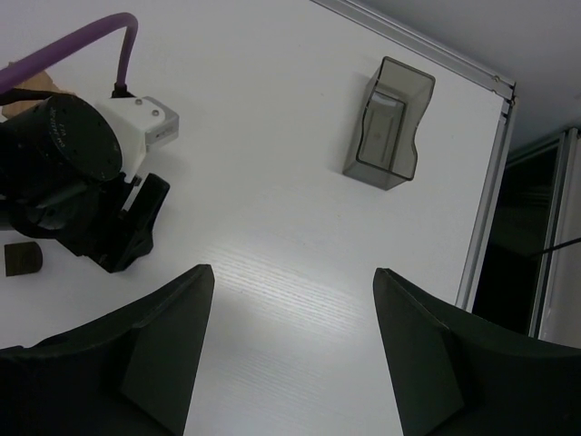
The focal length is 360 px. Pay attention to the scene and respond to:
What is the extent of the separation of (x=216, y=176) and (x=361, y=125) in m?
0.203

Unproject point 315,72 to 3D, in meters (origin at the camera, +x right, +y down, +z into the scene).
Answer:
(0.027, -0.221, 0.524)

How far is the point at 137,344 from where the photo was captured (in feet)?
0.254

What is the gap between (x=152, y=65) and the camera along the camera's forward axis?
473 mm

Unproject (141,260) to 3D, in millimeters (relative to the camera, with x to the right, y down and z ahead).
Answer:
(-188, 45, 428)

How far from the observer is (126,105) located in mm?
298

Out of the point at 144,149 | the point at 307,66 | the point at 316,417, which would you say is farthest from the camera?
the point at 307,66

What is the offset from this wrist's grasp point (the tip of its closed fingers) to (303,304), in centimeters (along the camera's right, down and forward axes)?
(1.1, 8.4, 31.2)

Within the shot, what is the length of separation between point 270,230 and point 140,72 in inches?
10.68

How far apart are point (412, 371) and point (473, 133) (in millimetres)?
561

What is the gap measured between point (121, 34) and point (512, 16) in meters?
0.564

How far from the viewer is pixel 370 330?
1.555 ft

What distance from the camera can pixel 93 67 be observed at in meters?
0.456

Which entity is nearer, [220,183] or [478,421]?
[478,421]

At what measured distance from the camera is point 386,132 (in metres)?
0.529

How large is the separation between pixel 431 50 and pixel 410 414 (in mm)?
619

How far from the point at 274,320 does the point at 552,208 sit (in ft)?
1.860

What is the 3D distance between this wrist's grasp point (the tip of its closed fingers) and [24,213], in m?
0.195

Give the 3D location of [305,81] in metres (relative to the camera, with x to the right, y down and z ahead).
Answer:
(0.012, -0.205, 0.518)

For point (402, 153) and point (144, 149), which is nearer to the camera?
point (144, 149)

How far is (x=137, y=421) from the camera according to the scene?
0.079 meters

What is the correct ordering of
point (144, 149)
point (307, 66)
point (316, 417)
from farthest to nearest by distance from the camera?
1. point (307, 66)
2. point (316, 417)
3. point (144, 149)

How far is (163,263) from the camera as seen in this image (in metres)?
0.433

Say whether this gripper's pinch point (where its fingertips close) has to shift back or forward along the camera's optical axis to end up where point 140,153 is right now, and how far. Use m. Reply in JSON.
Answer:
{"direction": "forward", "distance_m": 0.148}

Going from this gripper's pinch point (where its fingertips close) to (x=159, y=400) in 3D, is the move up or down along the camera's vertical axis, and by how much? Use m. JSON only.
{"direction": "down", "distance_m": 0.024}

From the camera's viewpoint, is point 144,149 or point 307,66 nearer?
point 144,149

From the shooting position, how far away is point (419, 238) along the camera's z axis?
0.513 m
